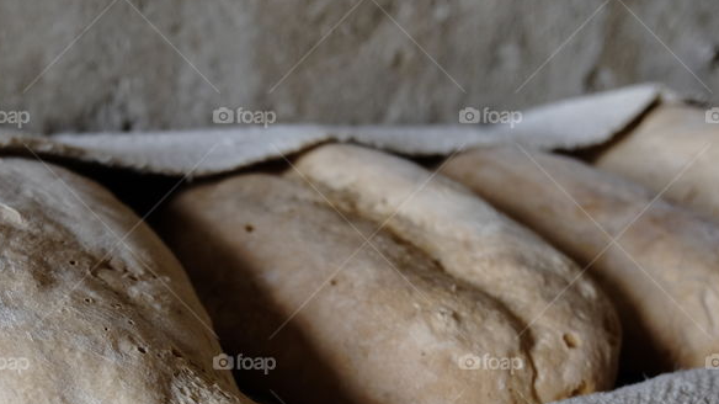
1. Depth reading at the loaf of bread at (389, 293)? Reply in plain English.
About 57.0 centimetres.
